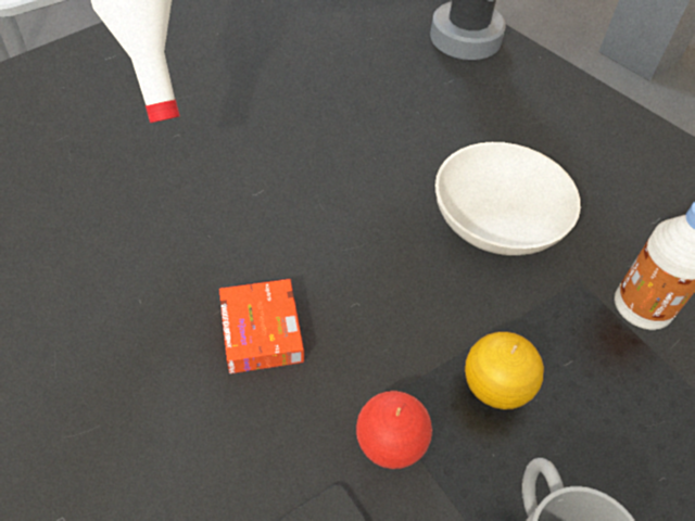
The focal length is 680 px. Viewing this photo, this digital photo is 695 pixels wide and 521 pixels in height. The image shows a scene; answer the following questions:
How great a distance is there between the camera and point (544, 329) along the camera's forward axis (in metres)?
0.68

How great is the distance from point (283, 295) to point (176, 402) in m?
0.14

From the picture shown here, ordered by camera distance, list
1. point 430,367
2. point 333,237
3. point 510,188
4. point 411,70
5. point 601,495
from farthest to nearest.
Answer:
point 411,70 → point 510,188 → point 333,237 → point 430,367 → point 601,495

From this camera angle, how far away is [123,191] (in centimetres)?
76.7

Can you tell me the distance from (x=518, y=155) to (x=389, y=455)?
0.40 meters

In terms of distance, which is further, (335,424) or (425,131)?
(425,131)

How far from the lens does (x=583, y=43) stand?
2242 millimetres

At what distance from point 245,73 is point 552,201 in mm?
435

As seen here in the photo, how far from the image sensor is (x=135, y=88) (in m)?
0.88

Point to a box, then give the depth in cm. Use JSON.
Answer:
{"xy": [261, 326], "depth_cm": 63.7}

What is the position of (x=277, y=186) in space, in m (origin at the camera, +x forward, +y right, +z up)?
(0.783, -0.081, 0.086)

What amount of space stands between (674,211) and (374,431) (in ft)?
1.56

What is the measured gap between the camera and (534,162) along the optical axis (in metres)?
0.78

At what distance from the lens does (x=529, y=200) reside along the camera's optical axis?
0.78m

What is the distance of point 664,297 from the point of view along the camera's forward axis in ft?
2.12

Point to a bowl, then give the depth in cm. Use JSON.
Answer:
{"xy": [506, 198], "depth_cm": 78.3}

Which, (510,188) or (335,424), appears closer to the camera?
(335,424)

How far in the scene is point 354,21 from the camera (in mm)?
993

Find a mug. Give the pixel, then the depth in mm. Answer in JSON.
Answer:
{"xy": [567, 499], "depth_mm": 488}

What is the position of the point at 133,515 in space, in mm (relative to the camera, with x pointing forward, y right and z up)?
(552, -175, -208)
